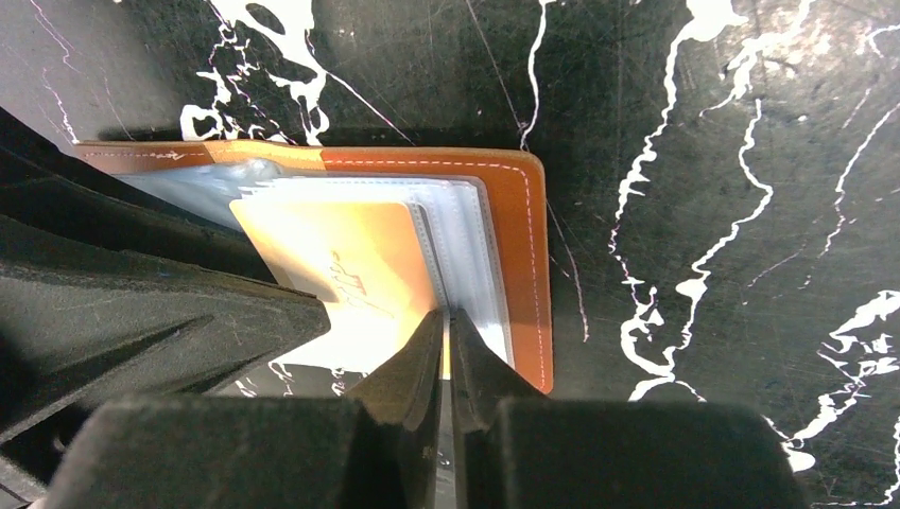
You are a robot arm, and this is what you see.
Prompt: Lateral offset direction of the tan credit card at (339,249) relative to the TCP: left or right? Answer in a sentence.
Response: The lateral correction needed for the tan credit card at (339,249) is to the left.

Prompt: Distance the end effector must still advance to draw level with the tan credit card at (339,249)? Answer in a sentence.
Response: For the fingertips to be even with the tan credit card at (339,249), the arm must advance 0.008 meters.

